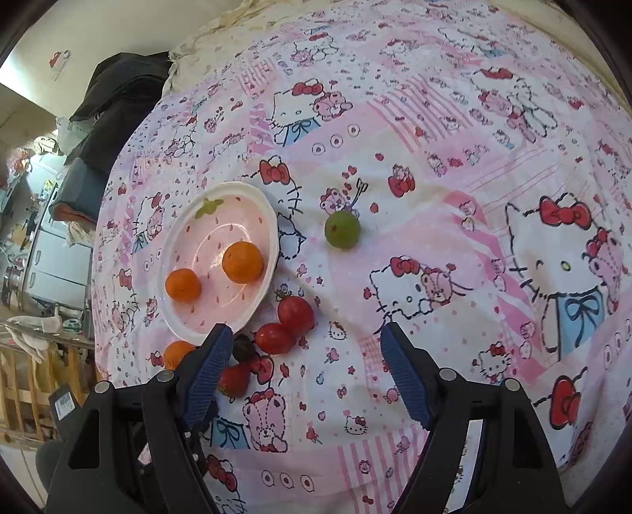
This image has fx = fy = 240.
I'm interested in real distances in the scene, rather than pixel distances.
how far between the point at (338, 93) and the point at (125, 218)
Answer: approx. 0.455 meters
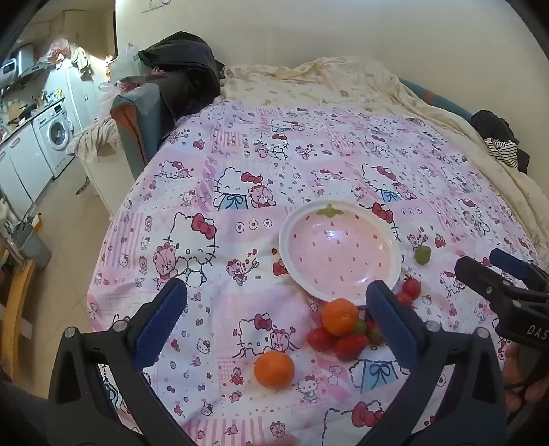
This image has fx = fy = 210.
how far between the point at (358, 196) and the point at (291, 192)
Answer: approx. 0.135 meters
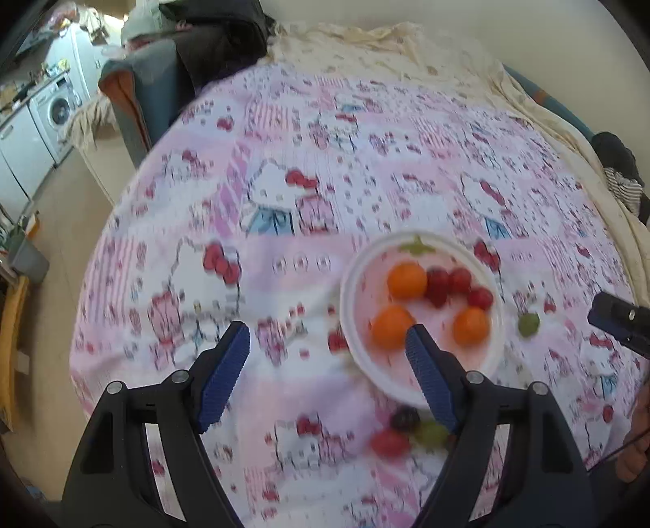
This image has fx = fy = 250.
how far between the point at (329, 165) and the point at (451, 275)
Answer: approx. 0.220 meters
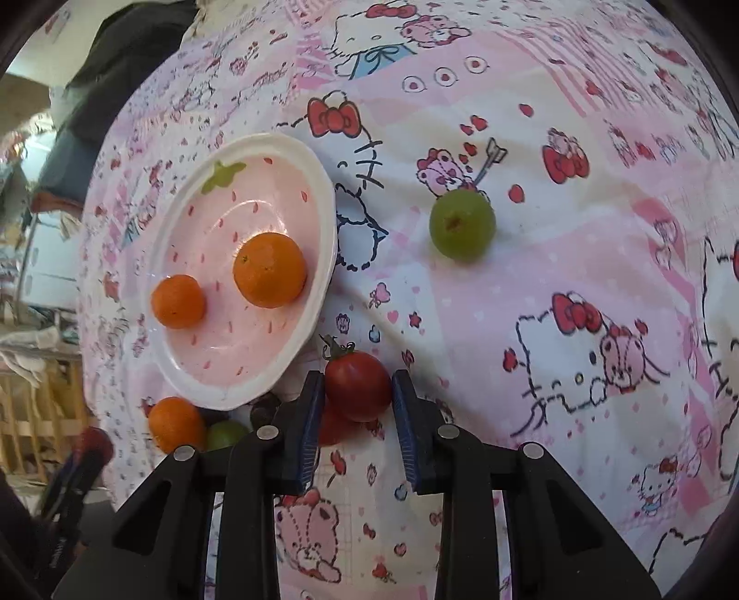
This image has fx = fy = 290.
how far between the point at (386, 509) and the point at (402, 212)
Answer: approx. 0.151 meters
